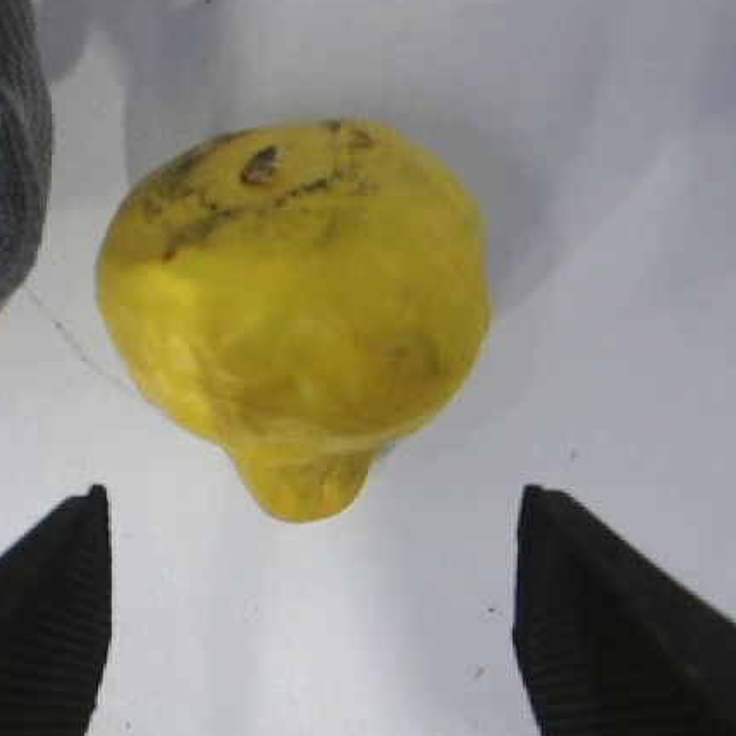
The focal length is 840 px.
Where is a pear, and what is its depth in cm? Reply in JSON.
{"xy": [298, 306], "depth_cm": 13.2}
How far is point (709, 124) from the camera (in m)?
0.191
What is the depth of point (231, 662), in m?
0.230
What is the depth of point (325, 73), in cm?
18.9
